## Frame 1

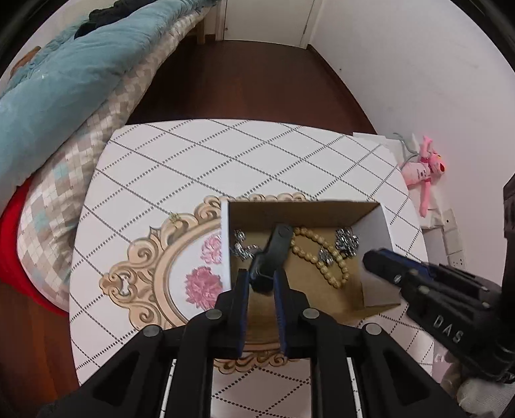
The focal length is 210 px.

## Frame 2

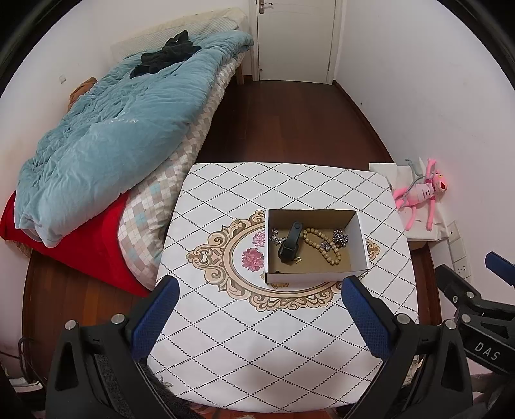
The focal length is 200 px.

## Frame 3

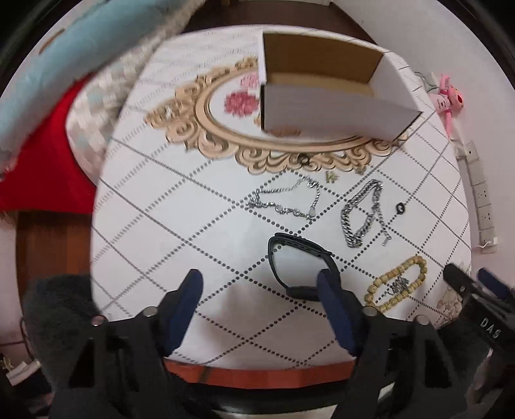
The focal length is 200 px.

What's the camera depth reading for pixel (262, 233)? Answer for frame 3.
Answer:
184 mm.
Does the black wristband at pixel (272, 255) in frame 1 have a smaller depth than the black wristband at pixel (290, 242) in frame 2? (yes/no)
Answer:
Yes.
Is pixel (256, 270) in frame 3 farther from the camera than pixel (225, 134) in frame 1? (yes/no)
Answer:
No.
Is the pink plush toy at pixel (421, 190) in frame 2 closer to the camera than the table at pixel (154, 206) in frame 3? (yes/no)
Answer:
No.
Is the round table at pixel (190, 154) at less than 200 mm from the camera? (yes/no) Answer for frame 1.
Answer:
No.
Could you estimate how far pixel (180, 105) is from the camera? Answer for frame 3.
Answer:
215 mm.
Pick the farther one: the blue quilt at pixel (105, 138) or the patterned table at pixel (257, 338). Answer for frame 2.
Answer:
The blue quilt.
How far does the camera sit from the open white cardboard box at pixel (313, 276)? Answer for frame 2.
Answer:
308 mm.
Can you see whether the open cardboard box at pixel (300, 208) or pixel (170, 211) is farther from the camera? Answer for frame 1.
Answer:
Pixel (170, 211).
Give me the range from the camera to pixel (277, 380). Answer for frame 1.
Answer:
167 mm.
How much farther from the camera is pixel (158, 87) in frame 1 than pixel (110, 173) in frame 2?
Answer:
672 mm.
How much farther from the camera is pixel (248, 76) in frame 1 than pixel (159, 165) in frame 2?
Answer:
682 mm.
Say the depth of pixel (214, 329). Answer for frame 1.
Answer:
63 mm.
